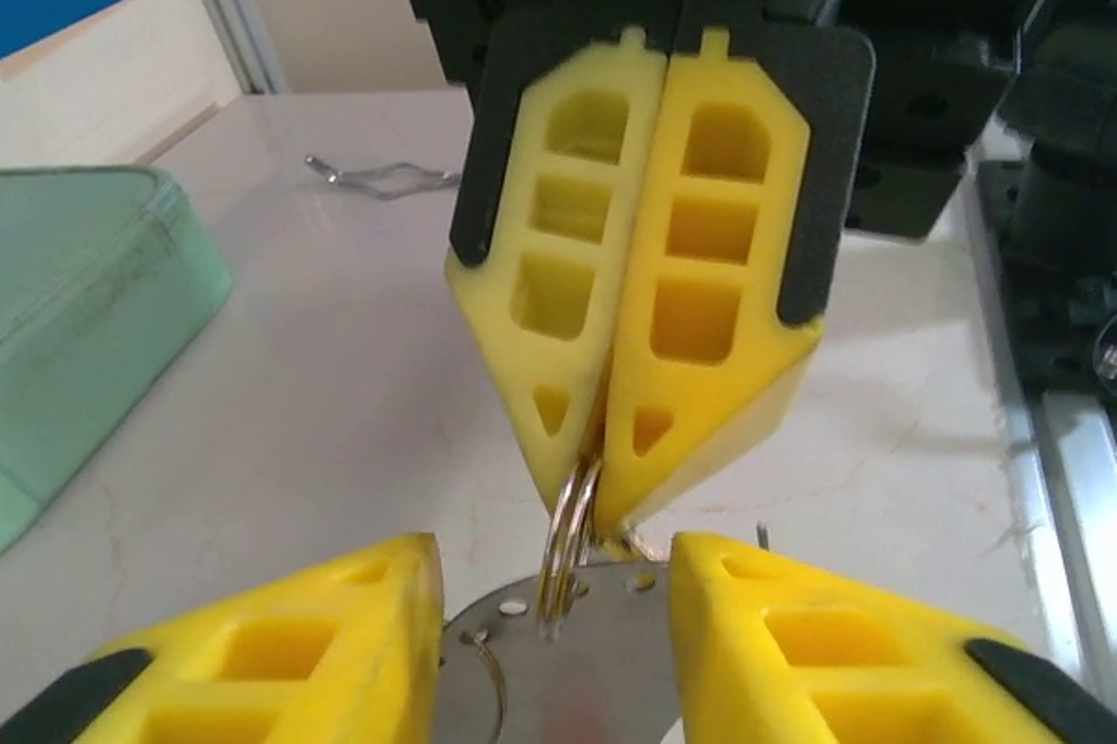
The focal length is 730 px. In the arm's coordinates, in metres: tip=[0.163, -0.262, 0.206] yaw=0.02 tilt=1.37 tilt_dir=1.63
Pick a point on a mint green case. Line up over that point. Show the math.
Mint green case: at (86, 271)
Going straight down, the gripper lands at: (563, 598)
Error right in the image ≈ -0.279 m
Error up in the image ≈ 0.273 m
Image right, in the arm's axes = (cos(yaw), sin(yaw)) = (cos(0.02), sin(0.02)) = (1.000, 0.020)
Image up, in the arm's axes = (-sin(yaw), cos(yaw)) = (-0.020, 1.000)
Move = error right * image right + error up * image up = -0.279 * (1.000, 0.020) + 0.273 * (-0.020, 1.000) = (-0.284, 0.267) m
Target = tip + move = (0.163, -0.262) + (-0.284, 0.267) = (-0.121, 0.005) m
Length of the move = sqrt((-0.284)^2 + 0.267^2) = 0.390 m
Lined up before the move (within 0.02 m)? 0.390 >= 0.02, so no
